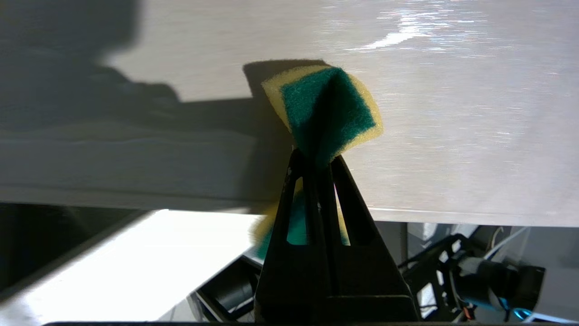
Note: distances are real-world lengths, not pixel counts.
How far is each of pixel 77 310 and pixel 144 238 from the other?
6.8 centimetres

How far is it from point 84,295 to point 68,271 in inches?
0.98

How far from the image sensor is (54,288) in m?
0.203

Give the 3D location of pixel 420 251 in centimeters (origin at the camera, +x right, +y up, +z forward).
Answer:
(25.3, -16.6, 57.5)

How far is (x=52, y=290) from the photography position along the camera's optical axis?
7.99 inches

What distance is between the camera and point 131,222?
22.4 centimetres

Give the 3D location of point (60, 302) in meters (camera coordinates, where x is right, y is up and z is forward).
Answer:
(-0.164, -0.096, 0.208)

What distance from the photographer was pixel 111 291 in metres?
0.228

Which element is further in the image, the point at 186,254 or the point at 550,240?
the point at 550,240

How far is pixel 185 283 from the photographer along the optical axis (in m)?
0.266

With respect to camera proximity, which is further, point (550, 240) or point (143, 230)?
point (550, 240)

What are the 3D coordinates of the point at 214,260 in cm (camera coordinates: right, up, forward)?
(-7.2, -8.8, 27.8)

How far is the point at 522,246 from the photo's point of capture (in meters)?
1.038

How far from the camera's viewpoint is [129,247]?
226 mm

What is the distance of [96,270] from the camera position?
0.711 feet

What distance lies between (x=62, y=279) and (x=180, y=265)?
0.083 metres

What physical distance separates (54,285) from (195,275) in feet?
0.338

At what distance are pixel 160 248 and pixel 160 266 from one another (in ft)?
0.056

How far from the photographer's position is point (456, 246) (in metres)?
0.585

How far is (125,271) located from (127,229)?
0.120 ft
